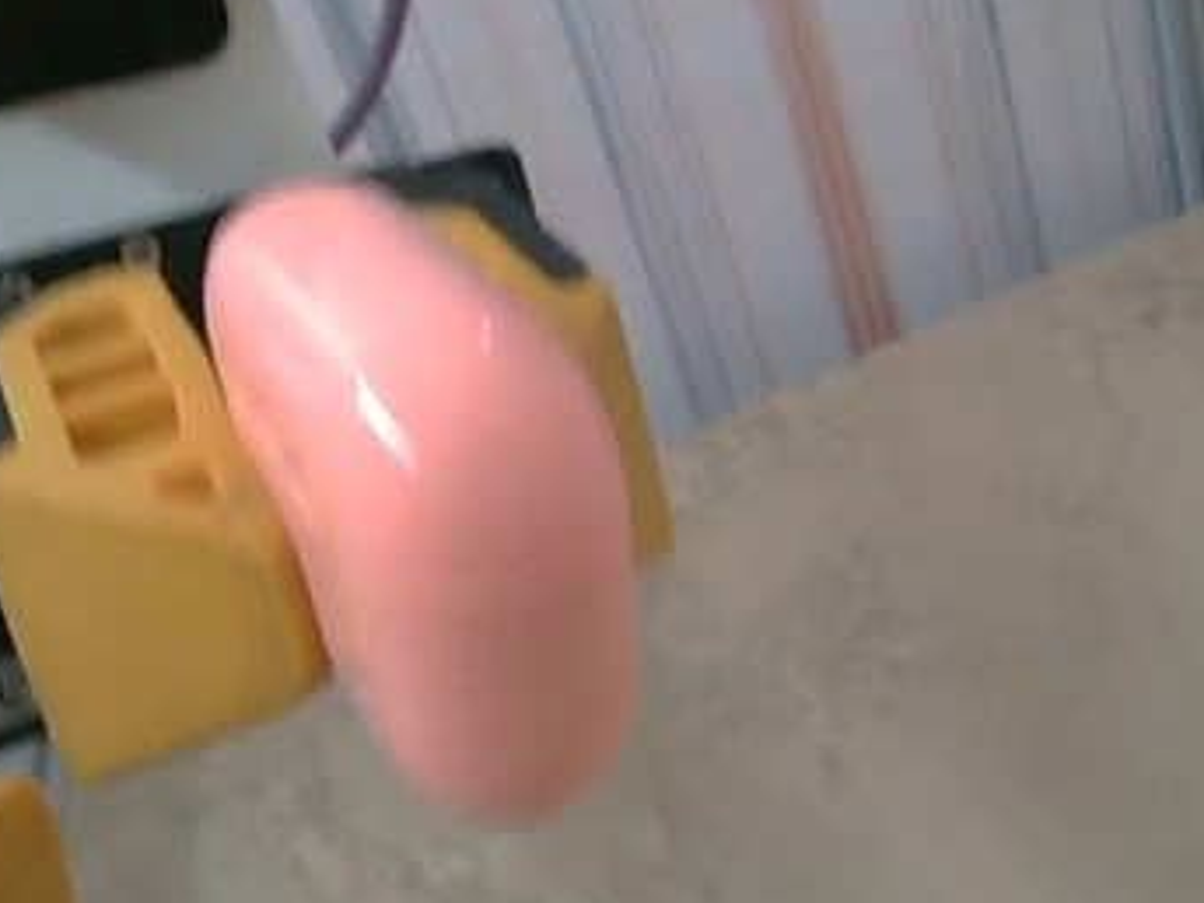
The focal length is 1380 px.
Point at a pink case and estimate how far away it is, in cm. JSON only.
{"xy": [425, 428], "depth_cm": 9.8}
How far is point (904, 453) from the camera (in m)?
0.67
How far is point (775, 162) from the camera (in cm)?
78.9
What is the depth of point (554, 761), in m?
0.11
